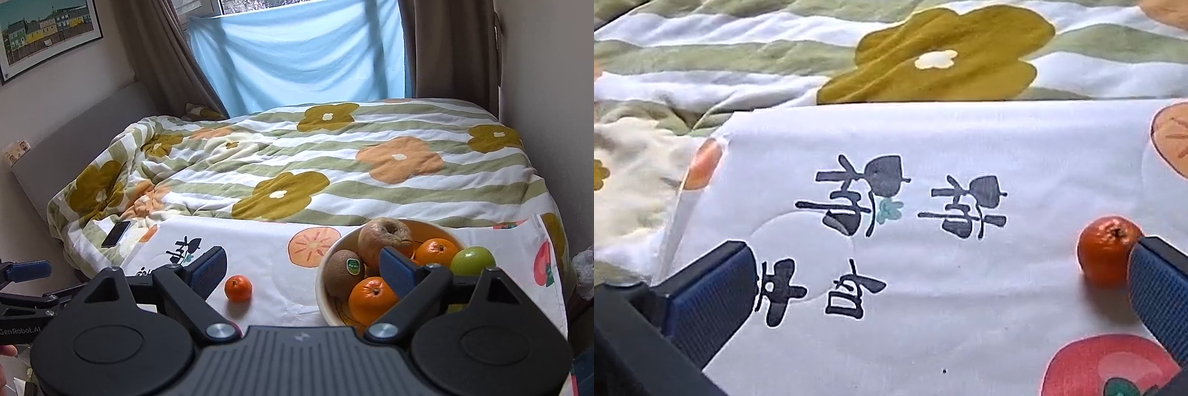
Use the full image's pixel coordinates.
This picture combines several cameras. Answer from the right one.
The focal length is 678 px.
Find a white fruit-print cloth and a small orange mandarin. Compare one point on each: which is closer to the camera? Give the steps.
White fruit-print cloth: pixel (953, 157), depth ~ 44.2 cm
Small orange mandarin: pixel (1107, 249), depth ~ 33.9 cm
Comparison: 33.9 < 44.2
Closer to the camera: small orange mandarin
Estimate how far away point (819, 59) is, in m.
0.877
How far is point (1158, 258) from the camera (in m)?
0.129
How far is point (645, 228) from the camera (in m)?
0.649
